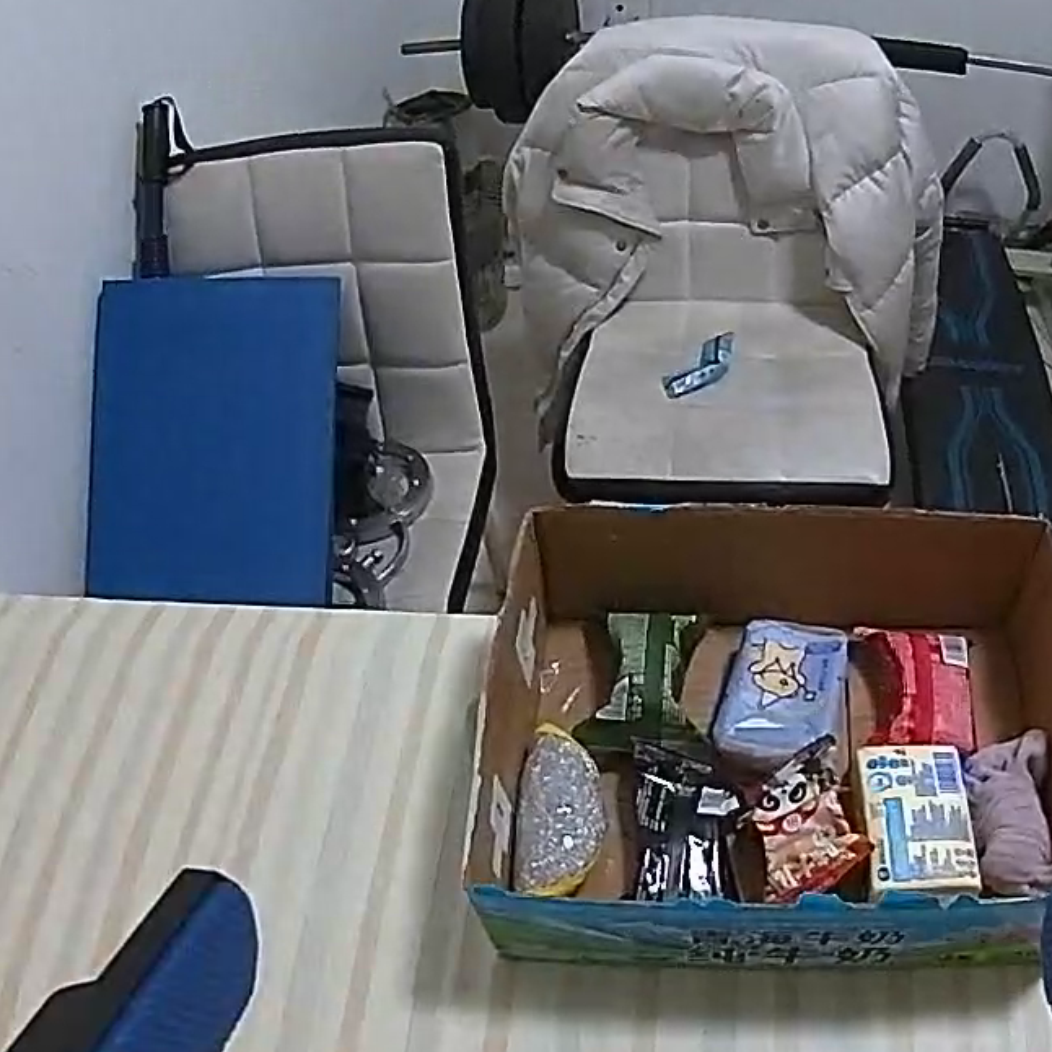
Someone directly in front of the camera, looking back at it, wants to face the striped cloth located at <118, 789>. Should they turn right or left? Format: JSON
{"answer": "right"}
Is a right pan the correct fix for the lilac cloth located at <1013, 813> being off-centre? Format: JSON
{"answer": "yes"}
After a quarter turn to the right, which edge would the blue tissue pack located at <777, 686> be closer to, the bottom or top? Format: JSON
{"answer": "bottom"}
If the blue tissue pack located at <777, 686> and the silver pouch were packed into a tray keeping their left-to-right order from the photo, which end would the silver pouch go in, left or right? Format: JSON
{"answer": "left"}
